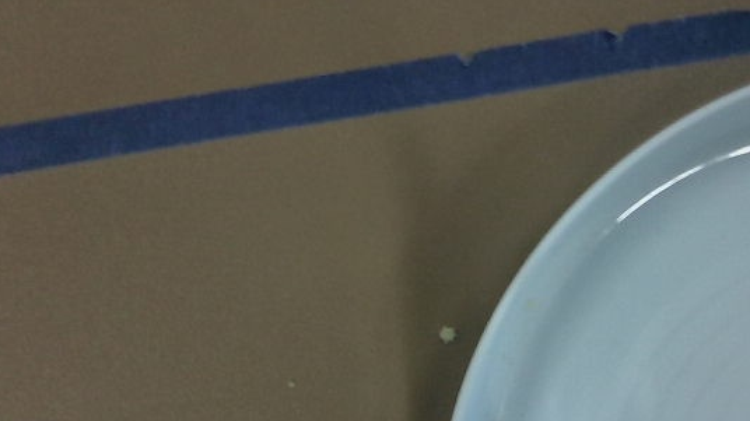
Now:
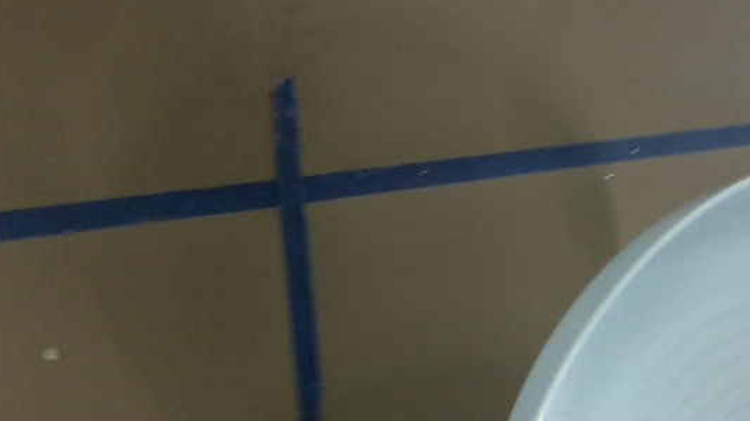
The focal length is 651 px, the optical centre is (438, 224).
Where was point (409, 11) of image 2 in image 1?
out of view
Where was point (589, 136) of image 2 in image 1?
out of view
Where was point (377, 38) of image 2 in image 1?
out of view
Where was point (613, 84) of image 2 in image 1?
out of view
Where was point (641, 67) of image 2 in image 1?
out of view
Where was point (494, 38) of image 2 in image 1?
out of view
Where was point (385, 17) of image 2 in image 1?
out of view
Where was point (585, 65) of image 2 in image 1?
out of view
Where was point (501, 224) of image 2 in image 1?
out of view
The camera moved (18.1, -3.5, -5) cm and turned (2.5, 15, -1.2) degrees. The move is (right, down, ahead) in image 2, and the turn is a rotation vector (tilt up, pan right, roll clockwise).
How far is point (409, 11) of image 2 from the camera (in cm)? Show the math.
Match in image 1: out of view, so can't triangulate
Depth by eye ≈ 24.5 cm
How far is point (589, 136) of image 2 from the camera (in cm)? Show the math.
Match in image 1: out of view, so can't triangulate
Depth by eye ≈ 27.4 cm
